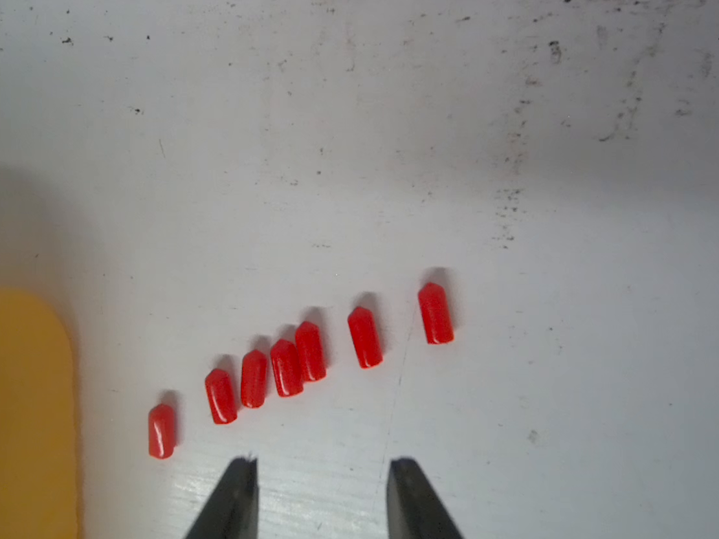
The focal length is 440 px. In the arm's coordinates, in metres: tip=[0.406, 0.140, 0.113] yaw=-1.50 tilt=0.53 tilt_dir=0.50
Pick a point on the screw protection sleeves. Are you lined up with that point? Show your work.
Screw protection sleeves: pixel (364, 338)
Going straight down, the gripper lands at: (368, 361)
Error right in the image ≈ -0.001 m
Error up in the image ≈ 0.009 m
Image right, in the arm's axes = (cos(yaw), sin(yaw)) = (cos(-1.50), sin(-1.50)) = (0.071, -0.997)
Image up, in the arm's axes = (-sin(yaw), cos(yaw)) = (0.997, 0.071)
Move = error right × image right + error up × image up = -0.001 × (0.071, -0.997) + 0.009 × (0.997, 0.071) = (0.009, 0.002) m
New position = tip + move = (0.406, 0.140) + (0.009, 0.002) = (0.415, 0.142) m
Length of the move = √(0.009² + 0.002²) = 0.009 m
Lined up (within 0.02 m)? 0.009 < 0.02, so yes
